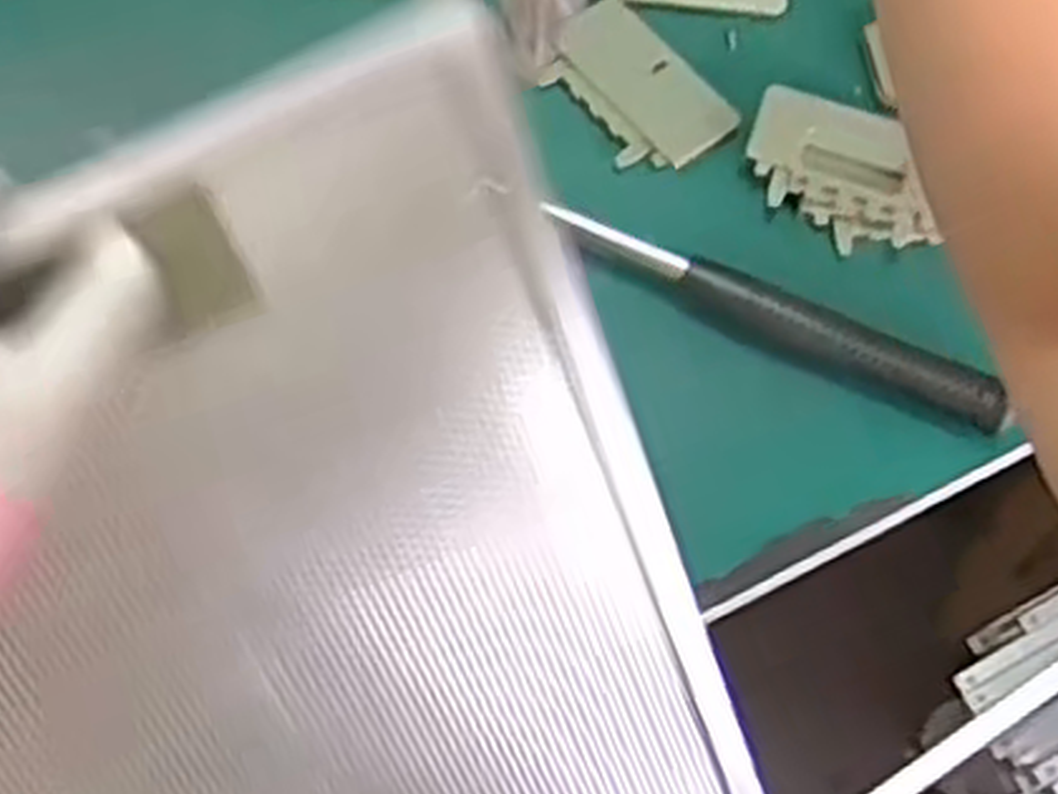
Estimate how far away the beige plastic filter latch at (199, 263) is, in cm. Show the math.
Opposite edges: (165, 195), (217, 325)
True size ~ 3.8 cm
Size in the image = sqrt((217 - 165)**2 + (325 - 195)**2) = 140 px
Focal length ~ 1410 px
Distance = focal length * true size / size in the image = 1410 * 3.8 / 140 = 38.3 cm
